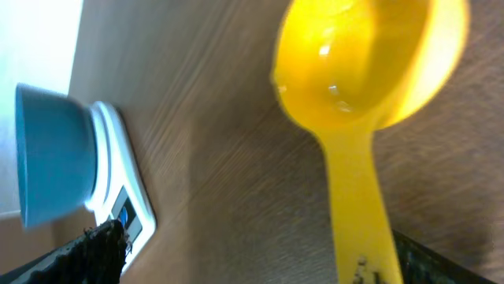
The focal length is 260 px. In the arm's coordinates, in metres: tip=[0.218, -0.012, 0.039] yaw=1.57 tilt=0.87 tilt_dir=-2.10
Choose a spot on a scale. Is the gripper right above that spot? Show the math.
Scale: at (118, 201)
Going straight down, the gripper lands at: (322, 207)
Offset right in the picture ≈ -0.255 m
Offset up in the picture ≈ -0.044 m (measured parallel to the ground, though from here the point appears above the landing spot)
Picture right, in the arm's axes = (cos(yaw), sin(yaw)) = (cos(1.57), sin(1.57)) = (0.001, 1.000)
Picture up, in the arm's axes = (-sin(yaw), cos(yaw)) = (-1.000, 0.001)
Move = offset right * picture right + offset up * picture up = -0.255 * (0.001, 1.000) + (-0.044) * (-1.000, 0.001) = (0.044, -0.255) m
Target = tip + move = (0.218, -0.012) + (0.044, -0.255) = (0.262, -0.267) m
Length of the move = sqrt(0.044^2 + (-0.255)^2) = 0.259 m
Lined up (within 0.02 m)? 0.259 >= 0.02, so no
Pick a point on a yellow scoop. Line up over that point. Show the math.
Yellow scoop: at (368, 51)
Going straight down, the gripper lands at: (322, 207)
Offset right in the picture ≈ 0.024 m
Offset up in the picture ≈ 0.072 m
Picture right, in the arm's axes = (cos(yaw), sin(yaw)) = (cos(1.57), sin(1.57)) = (0.001, 1.000)
Picture up, in the arm's axes = (-sin(yaw), cos(yaw)) = (-1.000, 0.001)
Move = offset right * picture right + offset up * picture up = 0.024 * (0.001, 1.000) + 0.072 * (-1.000, 0.001) = (-0.072, 0.024) m
Target = tip + move = (0.218, -0.012) + (-0.072, 0.024) = (0.146, 0.012) m
Length of the move = sqrt((-0.072)^2 + 0.024^2) = 0.076 m
Already lined up (within 0.02 m)? 0.076 >= 0.02, so no
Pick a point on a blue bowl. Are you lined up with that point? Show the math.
Blue bowl: at (55, 134)
Going straight down, the gripper lands at: (322, 207)
Offset right in the picture ≈ -0.263 m
Offset up in the picture ≈ 0.035 m
Picture right, in the arm's axes = (cos(yaw), sin(yaw)) = (cos(1.57), sin(1.57)) = (0.001, 1.000)
Picture up, in the arm's axes = (-sin(yaw), cos(yaw)) = (-1.000, 0.001)
Move = offset right * picture right + offset up * picture up = -0.263 * (0.001, 1.000) + 0.035 * (-1.000, 0.001) = (-0.035, -0.263) m
Target = tip + move = (0.218, -0.012) + (-0.035, -0.263) = (0.183, -0.275) m
Length of the move = sqrt((-0.035)^2 + (-0.263)^2) = 0.265 m
Lined up (within 0.02 m)? 0.265 >= 0.02, so no
